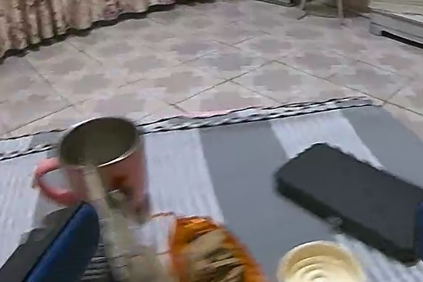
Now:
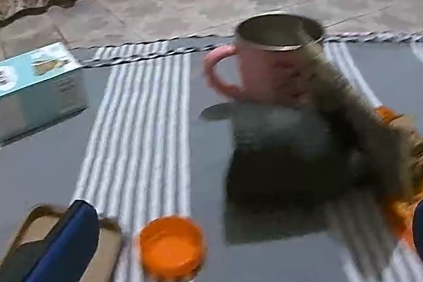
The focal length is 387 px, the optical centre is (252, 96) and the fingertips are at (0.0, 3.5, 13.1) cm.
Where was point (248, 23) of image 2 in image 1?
[78, 130]
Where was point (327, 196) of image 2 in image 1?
out of view
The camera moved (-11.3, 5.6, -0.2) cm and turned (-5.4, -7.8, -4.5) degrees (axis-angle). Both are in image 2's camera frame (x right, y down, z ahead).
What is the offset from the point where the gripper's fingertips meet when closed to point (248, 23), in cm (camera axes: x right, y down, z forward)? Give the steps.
Match in image 1: (78, 130)
Lens distortion: too large to triangulate
Estimated depth ≈ 34.7 cm
Right of the camera = (x - centre x) * depth / focal length = (248 - 252) * 34.7 / 387 = -0.4 cm
Down from the camera = (y - centre y) * depth / focal length = (23 - 96) * 34.7 / 387 = -6.5 cm
Offset = (right, down, depth) - fingertips = (-0.4, -6.5, 34.7) - (0.0, 3.5, 13.1) = (-0.4, -10.0, 21.6) cm
If I closed now, would that point be between the fingertips? no
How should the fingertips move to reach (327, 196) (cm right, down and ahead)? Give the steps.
Match in image 1: out of view, so can't triangulate
Estimated depth ≈ 23.9 cm
Right of the camera ≈ 4.8 cm
Down from the camera ≈ 6.4 cm
Offset = (right, down, depth) - fingertips = (4.8, 6.4, 23.9) - (0.0, 3.5, 13.1) = (4.8, 2.9, 10.8) cm
If I closed now, would that point be between the fingertips? no
